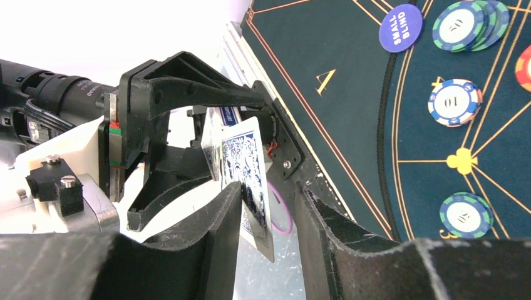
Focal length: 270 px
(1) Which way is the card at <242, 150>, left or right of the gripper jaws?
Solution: left
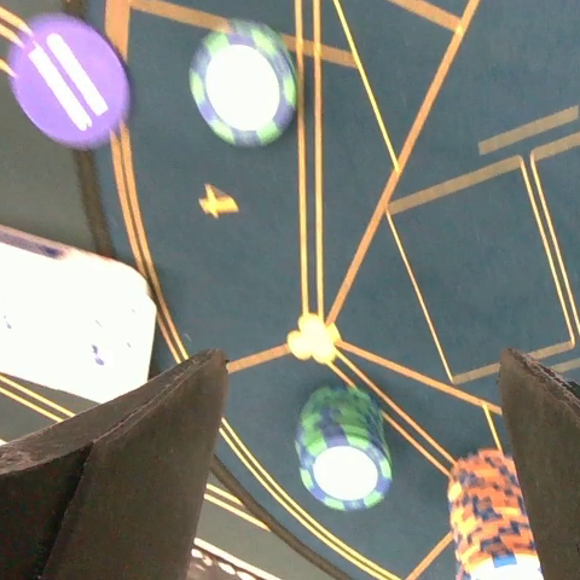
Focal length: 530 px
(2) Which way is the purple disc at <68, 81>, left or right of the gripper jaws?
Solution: left
